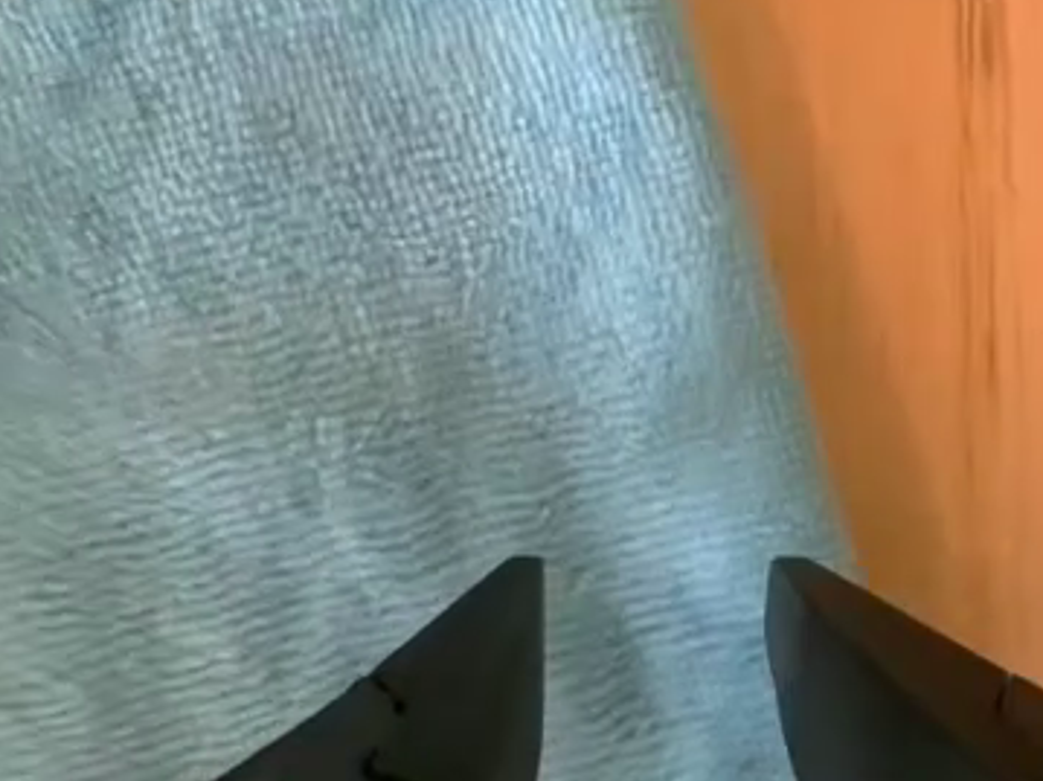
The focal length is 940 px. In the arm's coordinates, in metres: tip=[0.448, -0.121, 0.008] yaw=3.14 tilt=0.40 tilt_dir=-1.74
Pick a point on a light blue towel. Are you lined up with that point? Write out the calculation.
Light blue towel: pixel (213, 303)
Going straight down, the gripper lands at: (656, 592)
Offset right in the image ≈ -0.057 m
Offset up in the image ≈ 0.037 m
Image right, in the arm's axes = (cos(yaw), sin(yaw)) = (cos(3.14), sin(3.14)) = (-1.000, 0.002)
Image up, in the arm's axes = (-sin(yaw), cos(yaw)) = (-0.002, -1.000)
Move = offset right × image right + offset up × image up = -0.057 × (-1.000, 0.002) + 0.037 × (-0.002, -1.000) = (0.057, -0.037) m
Target = tip + move = (0.448, -0.121) + (0.057, -0.037) = (0.505, -0.158) m
Length of the move = √(0.057² + (-0.037)²) = 0.068 m
Lined up (within 0.02 m)? 0.068 ≥ 0.02, so no
